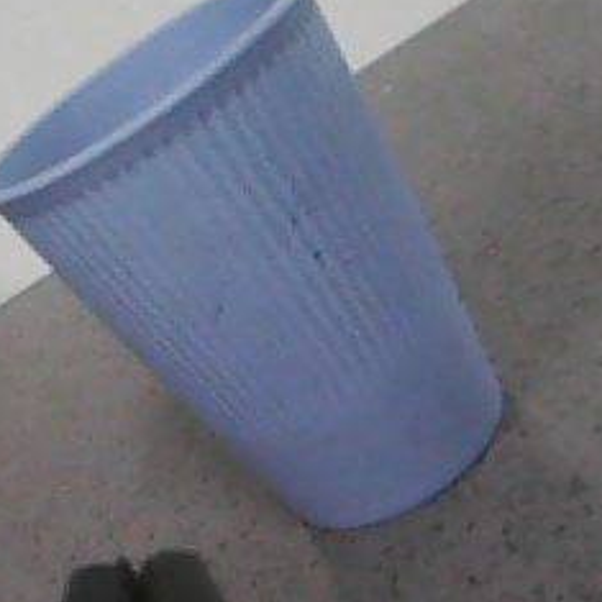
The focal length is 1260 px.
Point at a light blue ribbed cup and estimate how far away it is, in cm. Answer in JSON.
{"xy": [216, 190], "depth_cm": 23.2}
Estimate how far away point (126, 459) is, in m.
0.383
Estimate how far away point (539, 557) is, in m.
0.234
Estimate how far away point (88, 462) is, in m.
0.398
